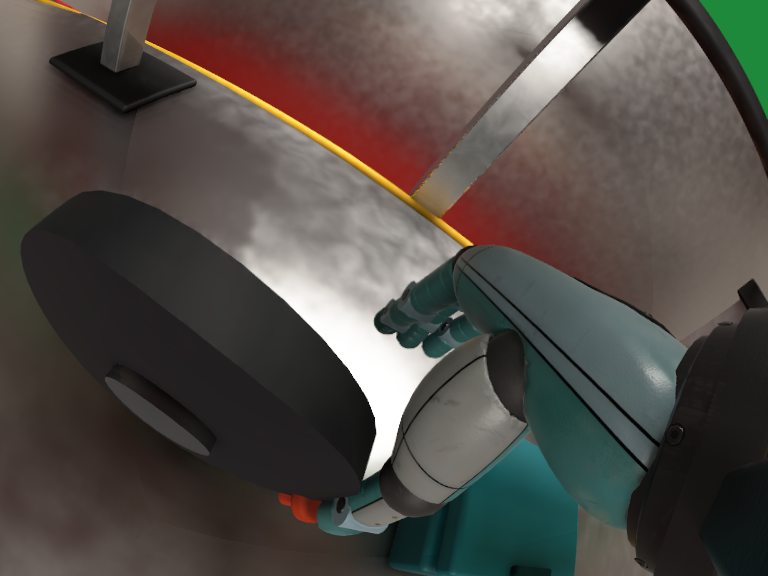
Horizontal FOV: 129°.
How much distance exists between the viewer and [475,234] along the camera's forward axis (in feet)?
6.290

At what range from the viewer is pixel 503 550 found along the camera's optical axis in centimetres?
23.1

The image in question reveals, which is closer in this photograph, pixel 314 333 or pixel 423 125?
pixel 314 333

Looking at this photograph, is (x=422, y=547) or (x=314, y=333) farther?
(x=422, y=547)

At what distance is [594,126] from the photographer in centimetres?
132.2

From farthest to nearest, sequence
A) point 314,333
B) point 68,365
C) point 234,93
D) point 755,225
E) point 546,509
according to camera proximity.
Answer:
point 755,225 → point 234,93 → point 546,509 → point 68,365 → point 314,333

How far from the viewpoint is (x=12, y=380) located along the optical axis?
6.09 inches

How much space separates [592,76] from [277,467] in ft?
5.907

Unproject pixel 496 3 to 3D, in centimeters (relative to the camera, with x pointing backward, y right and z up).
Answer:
(-108.8, 49.8, 126.0)

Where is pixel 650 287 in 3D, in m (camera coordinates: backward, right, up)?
(-1.770, 1.747, 0.003)

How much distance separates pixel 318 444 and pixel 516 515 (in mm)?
287

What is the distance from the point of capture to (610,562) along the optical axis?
1.271 ft

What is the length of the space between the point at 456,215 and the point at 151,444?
6.046 feet

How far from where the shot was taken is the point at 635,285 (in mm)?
1800

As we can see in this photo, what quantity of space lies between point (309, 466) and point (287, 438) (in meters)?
0.023

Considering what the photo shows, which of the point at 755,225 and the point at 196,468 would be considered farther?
the point at 755,225

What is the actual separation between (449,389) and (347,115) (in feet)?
5.976

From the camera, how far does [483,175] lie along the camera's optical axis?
1.674 metres

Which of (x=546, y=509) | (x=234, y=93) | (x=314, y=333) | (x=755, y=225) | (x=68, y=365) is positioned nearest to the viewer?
(x=314, y=333)

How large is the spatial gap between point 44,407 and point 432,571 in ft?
1.147

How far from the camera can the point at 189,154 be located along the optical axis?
0.401 m

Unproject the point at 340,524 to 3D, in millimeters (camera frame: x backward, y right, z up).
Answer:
(-118, -18, -98)

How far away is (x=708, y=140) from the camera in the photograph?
43.22 inches
